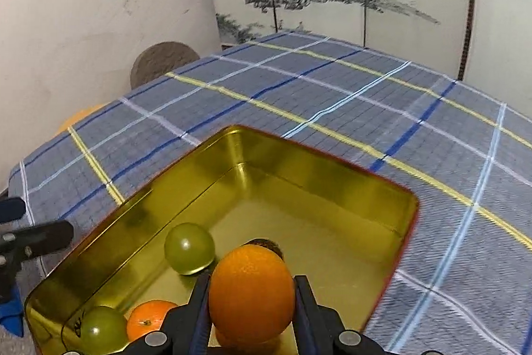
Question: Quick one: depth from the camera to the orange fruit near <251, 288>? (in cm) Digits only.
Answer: 9.5

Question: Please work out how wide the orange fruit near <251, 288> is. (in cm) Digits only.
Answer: 3.1

